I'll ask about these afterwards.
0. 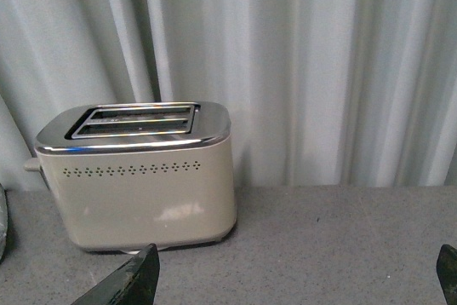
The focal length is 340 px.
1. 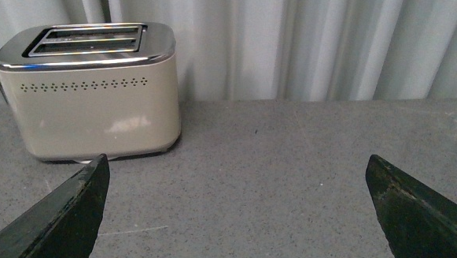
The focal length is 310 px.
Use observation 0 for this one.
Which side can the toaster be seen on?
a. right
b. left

b

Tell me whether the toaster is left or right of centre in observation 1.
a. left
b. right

a

